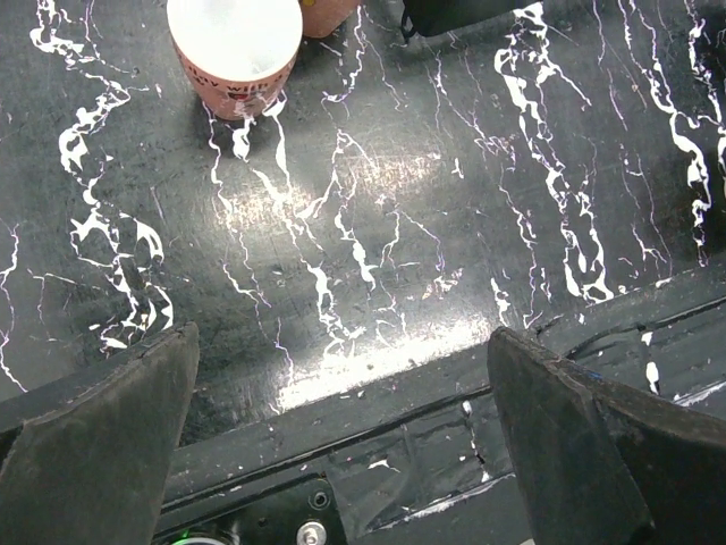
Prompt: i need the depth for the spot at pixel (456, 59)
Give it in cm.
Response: 38.0 cm

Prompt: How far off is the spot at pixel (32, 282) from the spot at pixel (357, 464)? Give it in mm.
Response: 245 mm

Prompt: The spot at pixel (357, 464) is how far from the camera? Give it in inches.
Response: 13.5 in

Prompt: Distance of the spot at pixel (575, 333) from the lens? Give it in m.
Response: 0.401 m

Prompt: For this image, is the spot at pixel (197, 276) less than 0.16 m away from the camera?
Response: No

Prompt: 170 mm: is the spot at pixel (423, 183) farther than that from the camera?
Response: Yes

